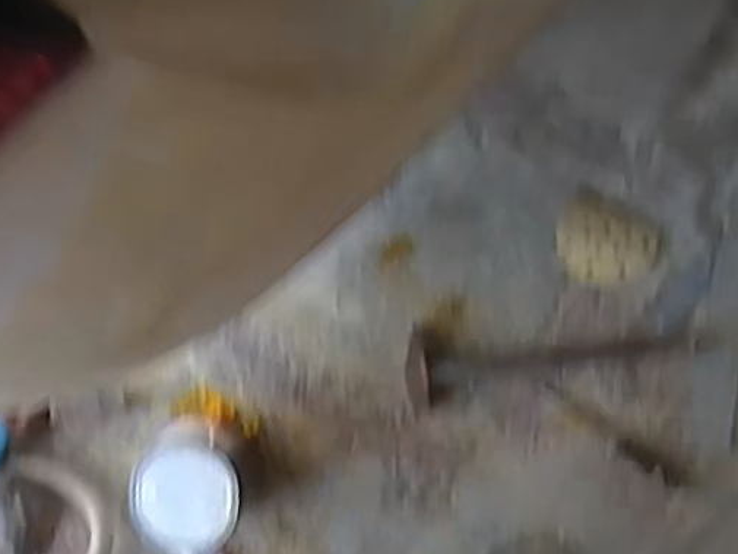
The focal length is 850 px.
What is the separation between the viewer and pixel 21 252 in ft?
1.512

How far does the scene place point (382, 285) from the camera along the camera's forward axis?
121.0 centimetres

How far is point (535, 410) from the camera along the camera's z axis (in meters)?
1.197

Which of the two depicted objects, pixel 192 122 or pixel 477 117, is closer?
pixel 192 122

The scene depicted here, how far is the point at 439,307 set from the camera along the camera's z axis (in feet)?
3.959

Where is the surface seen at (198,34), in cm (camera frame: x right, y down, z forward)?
(-8.8, -12.4, 44.4)

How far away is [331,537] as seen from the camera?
1.225 m

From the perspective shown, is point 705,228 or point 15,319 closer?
point 15,319

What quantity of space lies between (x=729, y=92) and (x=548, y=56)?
0.264 meters

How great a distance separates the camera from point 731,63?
1201 millimetres

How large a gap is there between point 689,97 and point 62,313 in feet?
3.181

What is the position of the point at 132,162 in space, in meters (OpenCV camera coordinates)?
(-0.126, -0.060, 0.458)

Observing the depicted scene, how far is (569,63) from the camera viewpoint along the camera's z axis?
1182 millimetres

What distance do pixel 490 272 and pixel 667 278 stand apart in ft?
0.809

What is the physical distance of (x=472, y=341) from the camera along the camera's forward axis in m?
1.208

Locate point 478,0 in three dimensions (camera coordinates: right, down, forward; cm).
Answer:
(6.6, -16.7, 52.1)

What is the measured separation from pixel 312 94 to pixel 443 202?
718mm

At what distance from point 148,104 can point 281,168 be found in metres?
0.101

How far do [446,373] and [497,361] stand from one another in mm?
75

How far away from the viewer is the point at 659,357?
117.7cm
